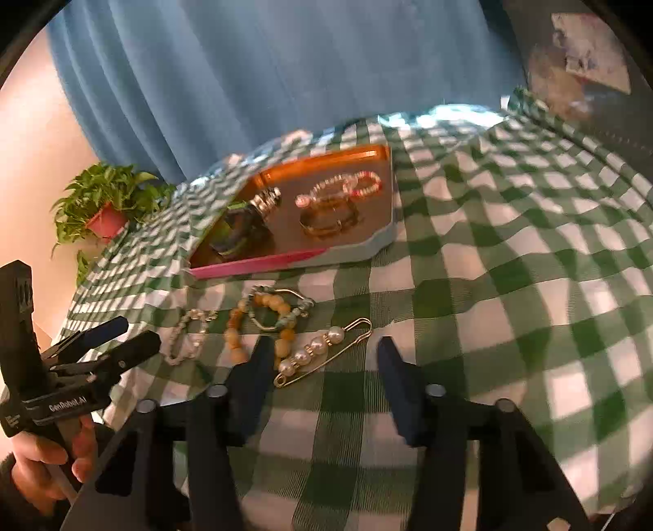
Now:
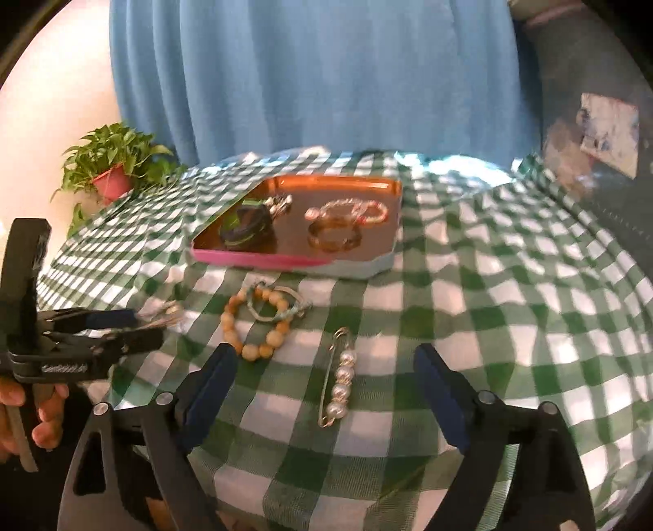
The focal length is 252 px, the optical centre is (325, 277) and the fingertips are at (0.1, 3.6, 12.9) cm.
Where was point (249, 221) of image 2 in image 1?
[239, 226]
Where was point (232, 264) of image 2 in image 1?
[230, 275]
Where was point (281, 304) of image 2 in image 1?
[282, 309]
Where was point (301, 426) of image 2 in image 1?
[321, 439]
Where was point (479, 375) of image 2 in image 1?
[510, 348]
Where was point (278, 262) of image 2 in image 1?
[274, 262]
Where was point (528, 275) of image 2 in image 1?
[546, 217]
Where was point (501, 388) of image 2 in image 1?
[538, 358]
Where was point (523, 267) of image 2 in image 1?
[539, 209]
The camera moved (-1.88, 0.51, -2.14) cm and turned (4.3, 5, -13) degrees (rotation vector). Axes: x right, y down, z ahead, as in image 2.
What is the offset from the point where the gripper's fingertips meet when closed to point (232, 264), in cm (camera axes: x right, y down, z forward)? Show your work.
In image 1: (230, 275)
Lens distortion: small
Without the rotation = (230, 275) rotated by (-4.3, -5, 13) degrees = (205, 269)
Disparity in x = 205 - 232 = -27 px
Pixels from centre = 205 - 325 = -120 px
Depth = (focal length × move right - pixels from centre × move ahead) / disparity = (252 × (-1.88) - (-120) × (-2.14)) / (-27) = (-473.76 - 256.8) / (-27) = -730.56 / (-27) = 27.1 cm
Right of the camera ≈ -10.5 cm
Down from the camera ≈ -1.4 cm
From the fingertips = (right, down, depth) - fingertips = (-10.5, -1.4, 27.1) - (0.1, 3.6, 12.9) = (-10.6, -5.0, 14.2) cm
Between the fingers? no
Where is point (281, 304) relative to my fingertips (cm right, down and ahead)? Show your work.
In image 1: (282, 309)
Lens distortion: small
Without the rotation = (282, 309) rotated by (-4.3, -5, 13) degrees = (250, 316)
Disparity in x = 250 - 281 = -31 px
Pixels from centre = 250 - 325 = -75 px
Depth = (focal length × move right - pixels from centre × move ahead) / disparity = (252 × (-1.88) - (-75) × (-2.14)) / (-31) = (-473.76 - 160.5) / (-31) = -634.26 / (-31) = 20.5 cm
Right of the camera = (x - centre x) × depth / focal length = (281 - 325) × 20.5 / 252 = -3.6 cm
Down from the camera = (y - centre y) × depth / focal length = (304 - 277) × 20.5 / 252 = 2.2 cm
From the fingertips = (right, down, depth) - fingertips = (-3.6, 2.2, 20.5) - (0.1, 3.6, 12.9) = (-3.7, -1.4, 7.6) cm
Between the fingers? no
